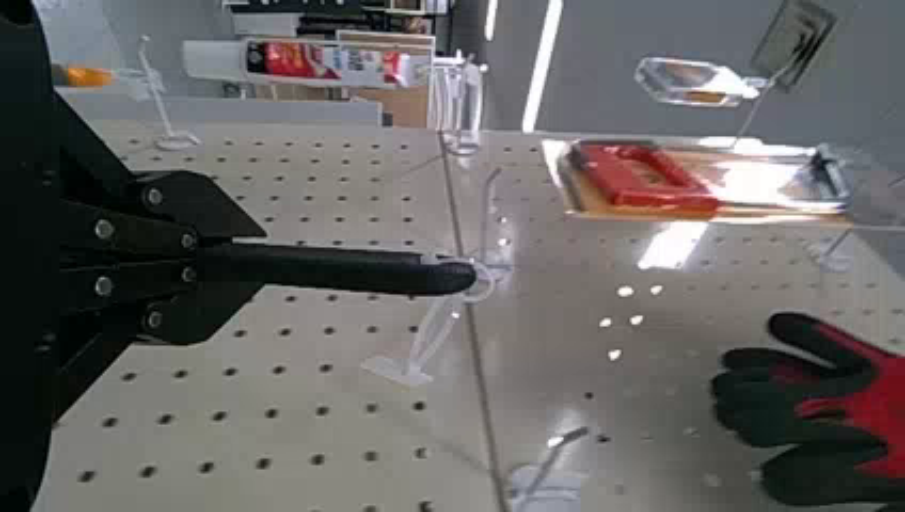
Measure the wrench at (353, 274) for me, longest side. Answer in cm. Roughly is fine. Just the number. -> 7
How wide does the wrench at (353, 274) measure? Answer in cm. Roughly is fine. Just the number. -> 1
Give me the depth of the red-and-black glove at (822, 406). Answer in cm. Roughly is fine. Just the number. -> 22
